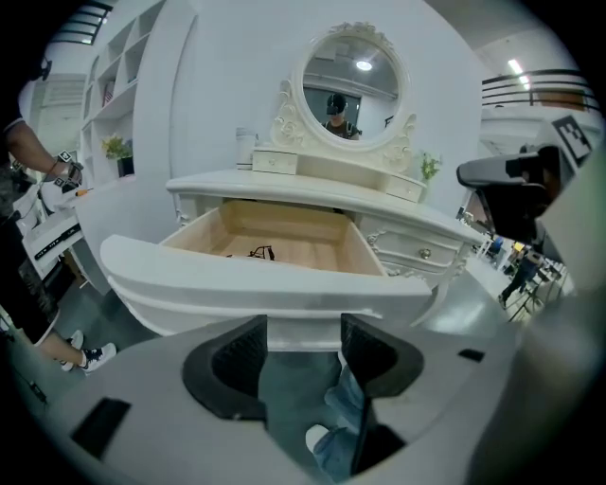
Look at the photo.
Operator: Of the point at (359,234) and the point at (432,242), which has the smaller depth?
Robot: Of the point at (359,234) and the point at (432,242), the one in front from the camera's view is the point at (359,234).
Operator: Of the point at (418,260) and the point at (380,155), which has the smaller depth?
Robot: Of the point at (418,260) and the point at (380,155), the one in front from the camera's view is the point at (418,260).
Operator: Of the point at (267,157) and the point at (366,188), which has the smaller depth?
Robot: Of the point at (267,157) and the point at (366,188), the one in front from the camera's view is the point at (267,157).
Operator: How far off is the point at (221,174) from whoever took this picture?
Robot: The estimated depth of the point at (221,174) from the camera is 365 mm.
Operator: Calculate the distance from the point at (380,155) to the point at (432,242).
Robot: distance from the point at (380,155) to the point at (432,242) is roughly 468 mm
